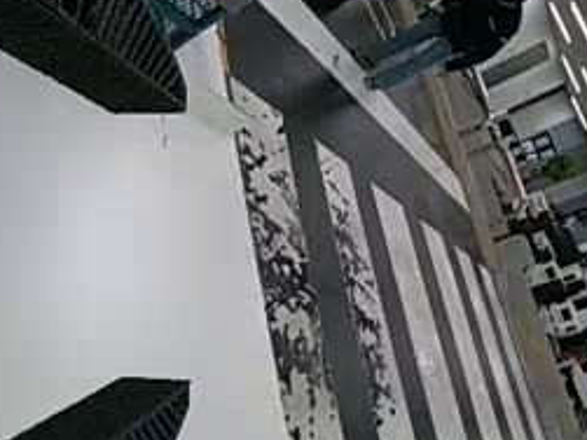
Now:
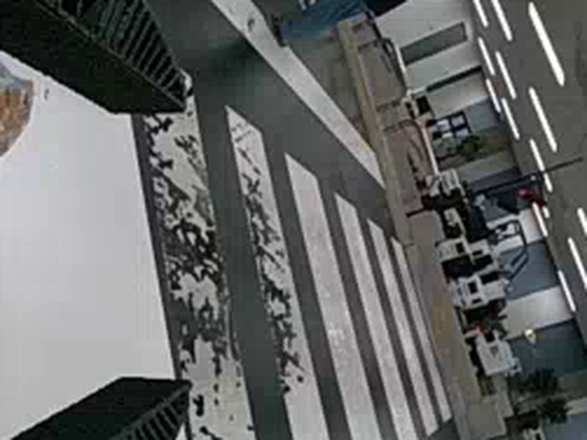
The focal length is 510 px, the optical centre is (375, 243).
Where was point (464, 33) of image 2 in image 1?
[545, 53]
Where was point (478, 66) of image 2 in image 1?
[562, 85]
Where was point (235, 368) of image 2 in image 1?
[328, 400]
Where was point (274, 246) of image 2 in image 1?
[364, 276]
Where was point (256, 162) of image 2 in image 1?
[344, 193]
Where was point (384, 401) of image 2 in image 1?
[478, 436]
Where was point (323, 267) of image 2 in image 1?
[412, 296]
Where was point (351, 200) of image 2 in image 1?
[437, 226]
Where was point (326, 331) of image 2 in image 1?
[417, 361]
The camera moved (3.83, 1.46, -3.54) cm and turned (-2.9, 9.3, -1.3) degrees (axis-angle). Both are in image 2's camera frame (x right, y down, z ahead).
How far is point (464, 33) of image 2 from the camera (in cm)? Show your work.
Same point in image 1: (545, 53)
Lens distortion: small
Corrected for the turn = (545, 53) rotated by (2.9, -9.3, 1.3) degrees = (464, 34)
Shift in y = 34 - 33 = 1 px, too small to triangulate
Depth ≈ 1386.9 cm
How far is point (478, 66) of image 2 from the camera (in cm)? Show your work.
Same point in image 1: (562, 85)
Lens distortion: small
Corrected for the turn = (562, 85) rotated by (2.9, -9.3, 1.3) degrees = (479, 67)
Shift in x = 479 - 478 = 1 px, too small to triangulate
Depth ≈ 1477.6 cm
